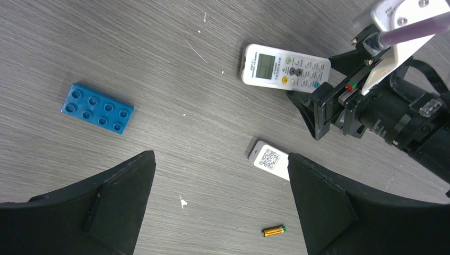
### In this image, is the blue brick narrower than 2.8 inches?
Yes

### How far off is the blue brick seen at (88, 104) from the shorter white remote seen at (267, 158), in inches?
Around 9.1 inches

### Range to the blue brick, in inches?
Around 9.3 inches

